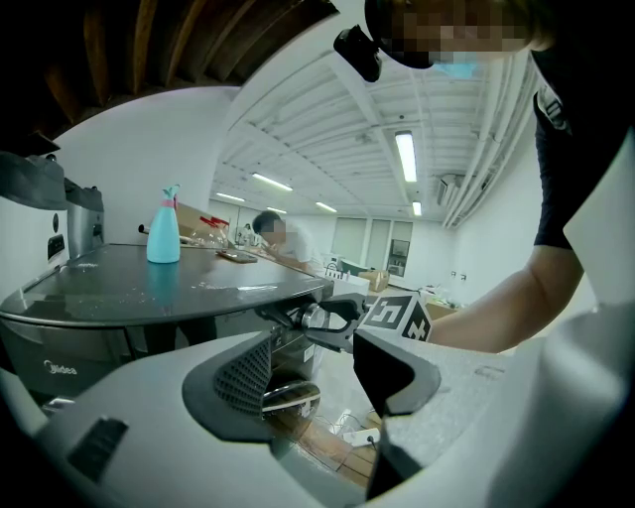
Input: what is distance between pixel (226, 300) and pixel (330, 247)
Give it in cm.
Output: About 548.3 cm.
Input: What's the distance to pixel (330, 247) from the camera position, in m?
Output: About 5.608 m.
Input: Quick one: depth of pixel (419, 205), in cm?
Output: About 339.2 cm.
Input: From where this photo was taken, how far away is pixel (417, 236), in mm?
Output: About 4444 mm.
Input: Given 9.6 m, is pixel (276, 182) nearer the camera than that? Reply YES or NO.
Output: YES.
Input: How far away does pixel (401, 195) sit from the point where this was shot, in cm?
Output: About 373.4 cm.
